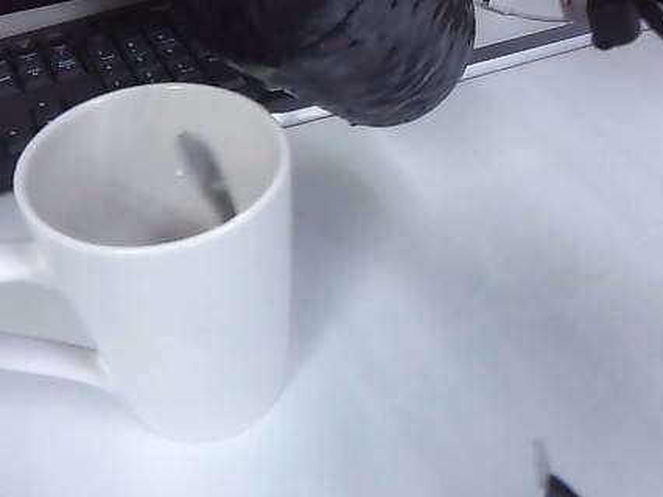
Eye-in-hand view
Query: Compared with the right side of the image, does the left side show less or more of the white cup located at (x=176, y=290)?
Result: more
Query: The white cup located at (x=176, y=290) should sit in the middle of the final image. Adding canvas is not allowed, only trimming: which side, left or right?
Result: right
